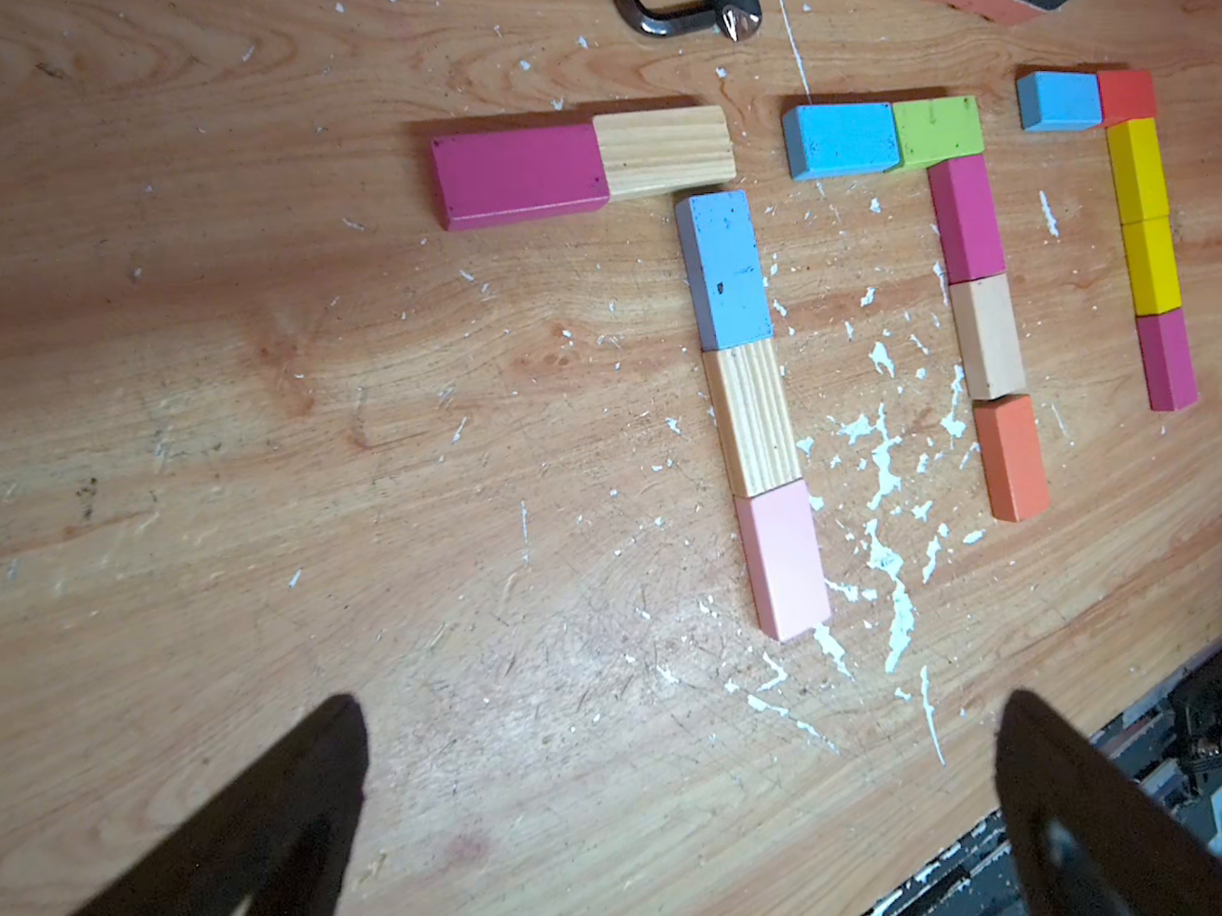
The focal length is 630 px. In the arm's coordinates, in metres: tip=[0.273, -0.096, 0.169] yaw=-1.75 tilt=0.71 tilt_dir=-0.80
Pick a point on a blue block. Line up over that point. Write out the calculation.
Blue block: at (717, 239)
Where the gripper would land: (497, 551)
Offset right in the image ≈ 0.083 m
Offset up in the image ≈ 0.116 m
Image right, in the arm's axes = (cos(yaw), sin(yaw)) = (cos(-1.75), sin(-1.75)) = (-0.178, -0.984)
Image up, in the arm's axes = (-sin(yaw), cos(yaw)) = (0.984, -0.178)
Move = offset right × image right + offset up × image up = 0.083 × (-0.178, -0.984) + 0.116 × (0.984, -0.178) = (0.099, -0.102) m
New position = tip + move = (0.273, -0.096) + (0.099, -0.102) = (0.372, -0.198) m
Length of the move = √(0.099² + (-0.102)²) = 0.142 m
Lined up already (within 0.02 m)? 0.142 ≥ 0.02, so no
